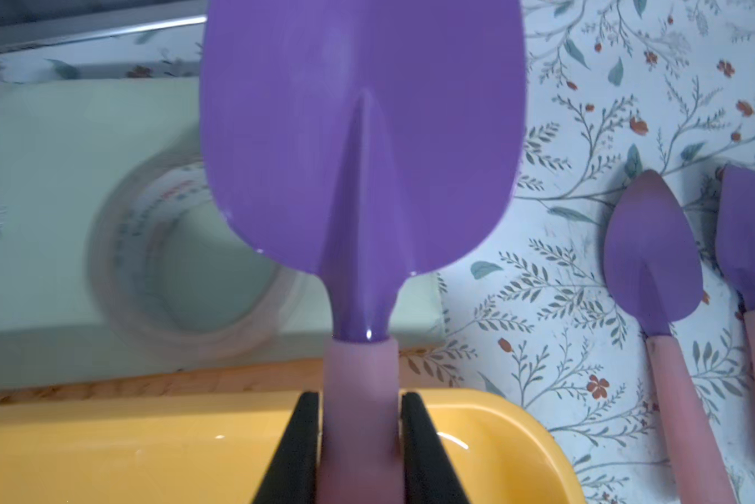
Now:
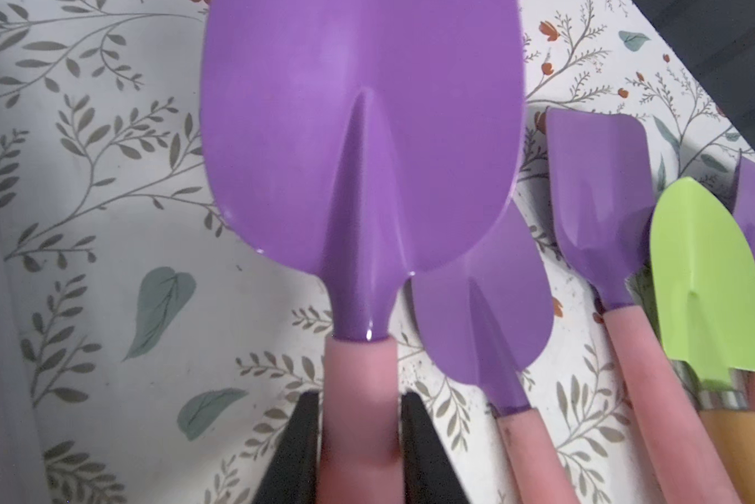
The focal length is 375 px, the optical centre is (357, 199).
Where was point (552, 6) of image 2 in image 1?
[753, 89]
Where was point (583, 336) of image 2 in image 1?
[723, 322]
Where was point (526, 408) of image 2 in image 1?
[669, 335]
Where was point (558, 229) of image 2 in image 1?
[717, 248]
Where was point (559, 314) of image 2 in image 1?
[705, 301]
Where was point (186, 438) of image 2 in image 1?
[475, 277]
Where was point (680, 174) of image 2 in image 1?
out of view
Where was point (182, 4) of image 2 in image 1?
hidden
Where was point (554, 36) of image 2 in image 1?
[748, 113]
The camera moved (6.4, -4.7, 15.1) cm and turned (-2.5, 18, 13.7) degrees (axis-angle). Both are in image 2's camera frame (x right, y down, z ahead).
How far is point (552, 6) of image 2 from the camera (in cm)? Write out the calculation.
Match in image 1: (753, 89)
Lens distortion: small, but non-square pixels can throw off triangulation
Depth ≈ 26.6 cm
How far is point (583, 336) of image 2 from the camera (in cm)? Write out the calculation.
Match in image 1: (723, 322)
Lens distortion: small, but non-square pixels can throw off triangulation
Depth ≈ 18.5 cm
